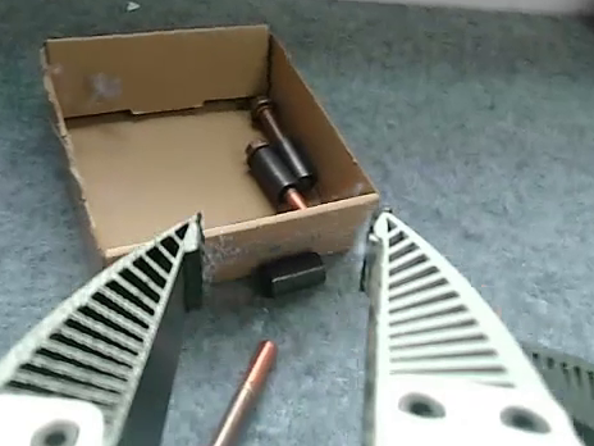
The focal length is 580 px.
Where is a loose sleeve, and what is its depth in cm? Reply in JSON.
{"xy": [288, 274], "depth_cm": 30.9}
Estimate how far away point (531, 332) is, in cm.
33.2
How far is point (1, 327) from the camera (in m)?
0.276
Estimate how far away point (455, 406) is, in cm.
7.4
